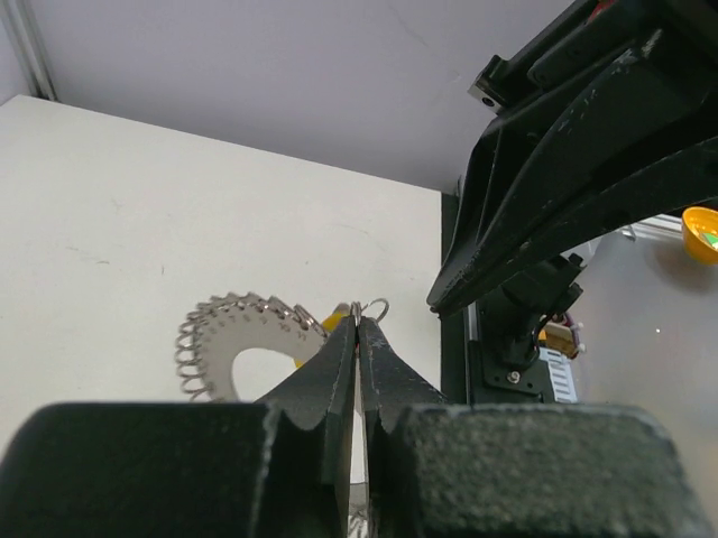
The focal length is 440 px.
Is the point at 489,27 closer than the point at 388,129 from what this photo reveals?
Yes

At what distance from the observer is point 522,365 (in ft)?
1.699

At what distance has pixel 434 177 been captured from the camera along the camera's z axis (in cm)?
78.1

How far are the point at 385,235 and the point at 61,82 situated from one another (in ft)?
1.985

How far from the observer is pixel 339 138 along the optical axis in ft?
2.449

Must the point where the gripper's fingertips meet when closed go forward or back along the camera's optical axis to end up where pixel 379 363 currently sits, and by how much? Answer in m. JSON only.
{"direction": "back", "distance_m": 0.048}

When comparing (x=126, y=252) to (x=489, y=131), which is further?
(x=126, y=252)

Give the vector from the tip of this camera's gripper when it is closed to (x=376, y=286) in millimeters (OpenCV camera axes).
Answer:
(21, -4, 426)

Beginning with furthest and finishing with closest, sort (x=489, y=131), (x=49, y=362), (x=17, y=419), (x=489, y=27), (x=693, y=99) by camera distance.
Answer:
(x=489, y=27) → (x=49, y=362) → (x=17, y=419) → (x=489, y=131) → (x=693, y=99)

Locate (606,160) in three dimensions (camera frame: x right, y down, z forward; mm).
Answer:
(76, -36, 135)

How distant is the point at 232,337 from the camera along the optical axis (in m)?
0.208

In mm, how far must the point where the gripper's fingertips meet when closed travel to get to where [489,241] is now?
62

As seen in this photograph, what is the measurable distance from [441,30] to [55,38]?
23.31 inches

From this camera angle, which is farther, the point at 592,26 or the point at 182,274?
the point at 182,274

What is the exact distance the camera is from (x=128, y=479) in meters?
0.031

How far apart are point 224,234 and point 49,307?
8.33 inches

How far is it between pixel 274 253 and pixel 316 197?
13.3cm

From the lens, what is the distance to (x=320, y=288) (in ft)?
1.821

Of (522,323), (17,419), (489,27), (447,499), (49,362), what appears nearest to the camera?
(447,499)

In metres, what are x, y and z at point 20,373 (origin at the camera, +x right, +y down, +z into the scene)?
(-0.327, 0.094, 0.418)

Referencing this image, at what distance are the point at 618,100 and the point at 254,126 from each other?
2.322 feet

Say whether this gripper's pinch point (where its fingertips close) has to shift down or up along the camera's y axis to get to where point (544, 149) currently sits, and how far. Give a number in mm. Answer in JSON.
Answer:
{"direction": "up", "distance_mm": 58}

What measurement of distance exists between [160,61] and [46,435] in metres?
0.794

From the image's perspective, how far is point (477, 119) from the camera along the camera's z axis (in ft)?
2.283

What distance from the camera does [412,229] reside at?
661mm

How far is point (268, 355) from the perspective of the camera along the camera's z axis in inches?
18.92

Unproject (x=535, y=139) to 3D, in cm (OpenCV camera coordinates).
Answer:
(6.9, -5.4, 17.4)
